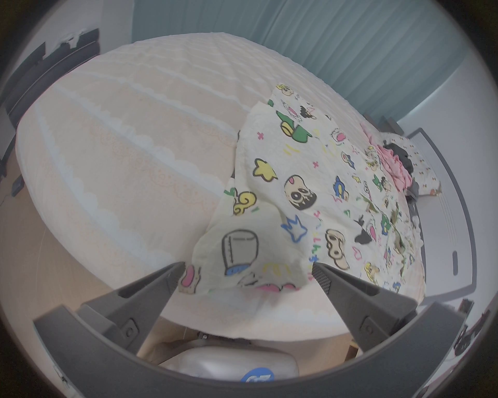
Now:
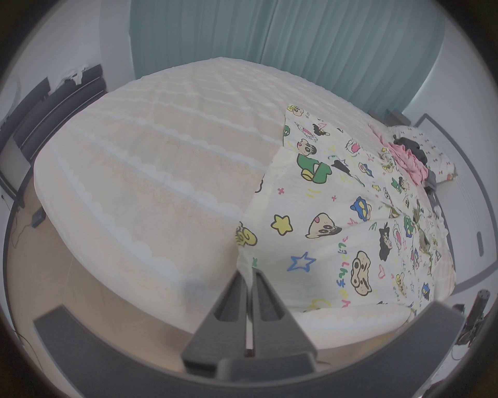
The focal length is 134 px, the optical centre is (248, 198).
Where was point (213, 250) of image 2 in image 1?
[158, 208]
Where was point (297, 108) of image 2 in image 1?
[287, 88]
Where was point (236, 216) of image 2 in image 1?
[192, 175]
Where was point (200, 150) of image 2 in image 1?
[171, 109]
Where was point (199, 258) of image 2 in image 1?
[142, 214]
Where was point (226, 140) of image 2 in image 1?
[201, 103]
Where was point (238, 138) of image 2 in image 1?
[214, 102]
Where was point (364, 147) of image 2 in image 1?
[350, 140]
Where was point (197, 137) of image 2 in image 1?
[172, 97]
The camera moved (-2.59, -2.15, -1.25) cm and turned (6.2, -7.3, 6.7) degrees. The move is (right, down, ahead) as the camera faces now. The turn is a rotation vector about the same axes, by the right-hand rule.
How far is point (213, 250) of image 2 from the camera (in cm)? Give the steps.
Same point in image 1: (158, 208)
Lens distortion: too large to triangulate
Estimated depth ≈ 11.6 cm
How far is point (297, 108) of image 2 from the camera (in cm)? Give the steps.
Same point in image 1: (287, 88)
Lens distortion: too large to triangulate
Estimated depth ≈ 30.4 cm
